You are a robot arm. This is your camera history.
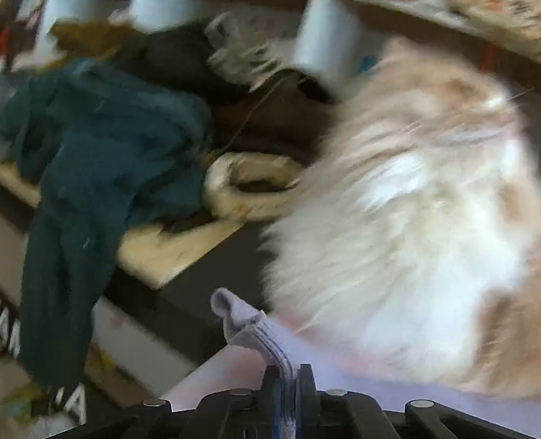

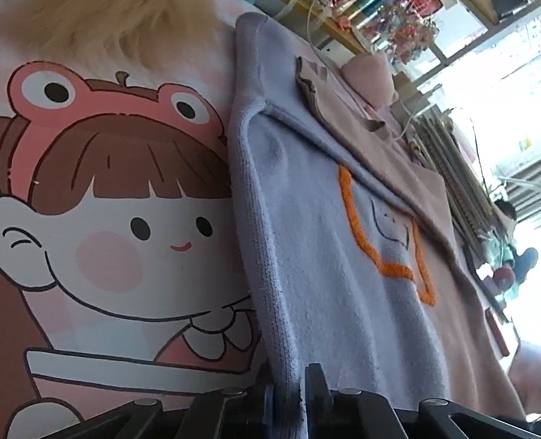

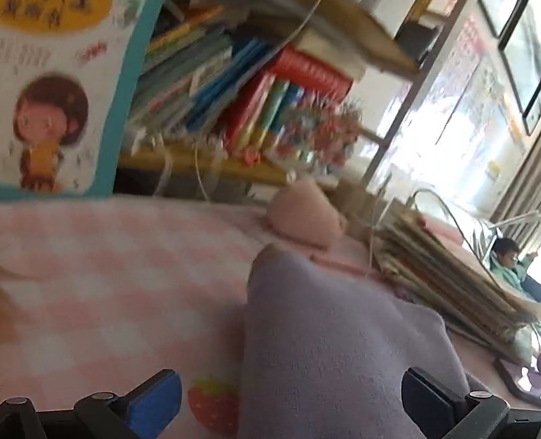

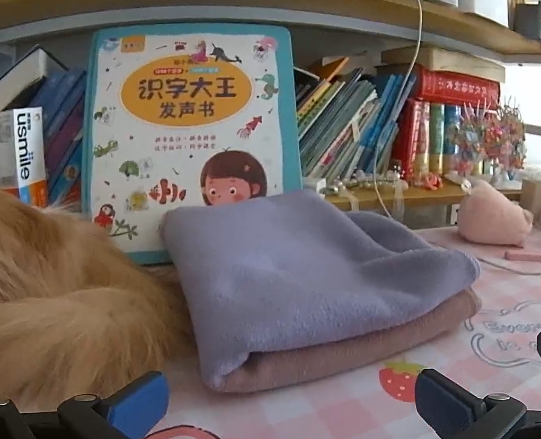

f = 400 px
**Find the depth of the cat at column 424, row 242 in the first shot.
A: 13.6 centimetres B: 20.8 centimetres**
B

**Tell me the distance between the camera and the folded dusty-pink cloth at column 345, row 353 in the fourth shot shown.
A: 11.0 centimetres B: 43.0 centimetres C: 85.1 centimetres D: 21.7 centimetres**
D

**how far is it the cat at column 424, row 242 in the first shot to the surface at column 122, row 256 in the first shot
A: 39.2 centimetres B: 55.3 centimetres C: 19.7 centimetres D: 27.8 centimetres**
C

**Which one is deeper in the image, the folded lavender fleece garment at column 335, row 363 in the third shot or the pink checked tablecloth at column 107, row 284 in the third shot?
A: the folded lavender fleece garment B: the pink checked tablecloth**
B

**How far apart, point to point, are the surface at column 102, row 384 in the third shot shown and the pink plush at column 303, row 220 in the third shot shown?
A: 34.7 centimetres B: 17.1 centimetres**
A

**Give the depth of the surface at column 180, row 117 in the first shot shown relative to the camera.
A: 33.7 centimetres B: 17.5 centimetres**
A

